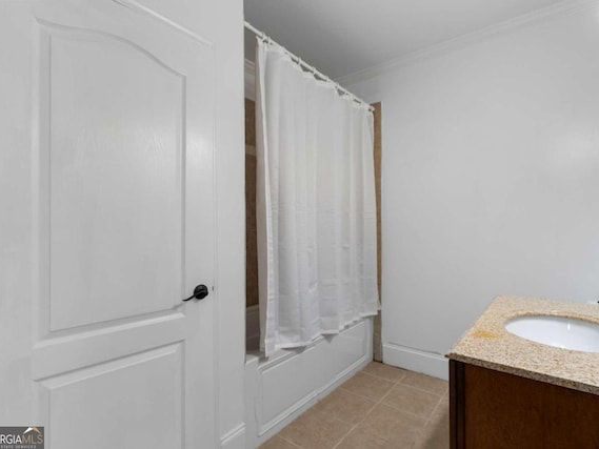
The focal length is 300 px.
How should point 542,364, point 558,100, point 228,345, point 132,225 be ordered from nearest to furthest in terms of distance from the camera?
1. point 542,364
2. point 132,225
3. point 228,345
4. point 558,100

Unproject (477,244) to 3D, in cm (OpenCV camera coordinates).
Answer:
(127, 14, 209)

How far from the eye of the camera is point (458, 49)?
214cm

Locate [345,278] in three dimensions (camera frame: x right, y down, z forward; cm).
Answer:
(35, 39, 221)

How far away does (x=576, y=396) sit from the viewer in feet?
2.29

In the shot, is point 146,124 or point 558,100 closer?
point 146,124

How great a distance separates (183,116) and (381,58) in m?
1.81

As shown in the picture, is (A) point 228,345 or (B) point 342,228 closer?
(A) point 228,345

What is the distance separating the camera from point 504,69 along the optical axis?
1967mm

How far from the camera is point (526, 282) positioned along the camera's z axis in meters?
1.90

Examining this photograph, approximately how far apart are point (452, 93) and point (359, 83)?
0.81 metres

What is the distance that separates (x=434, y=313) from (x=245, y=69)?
2.32 meters

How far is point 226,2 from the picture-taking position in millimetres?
1457

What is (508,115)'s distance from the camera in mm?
1951

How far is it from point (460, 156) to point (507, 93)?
0.48 meters

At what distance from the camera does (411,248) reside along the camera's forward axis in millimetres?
2375

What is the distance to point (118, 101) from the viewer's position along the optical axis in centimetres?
111

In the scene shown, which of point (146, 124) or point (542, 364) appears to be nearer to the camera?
point (542, 364)

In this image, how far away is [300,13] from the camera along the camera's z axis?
191cm

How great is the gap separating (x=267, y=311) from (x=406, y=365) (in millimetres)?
1440

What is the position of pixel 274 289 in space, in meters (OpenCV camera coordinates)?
(-0.14, 0.36, 1.69)

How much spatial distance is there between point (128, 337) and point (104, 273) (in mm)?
250

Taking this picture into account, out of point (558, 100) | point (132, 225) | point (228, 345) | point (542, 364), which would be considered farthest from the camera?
point (558, 100)
